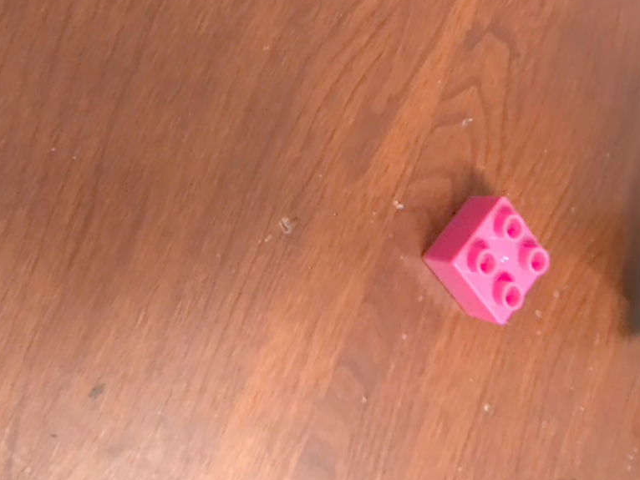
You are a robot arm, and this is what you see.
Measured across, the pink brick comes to 1.4 inches.
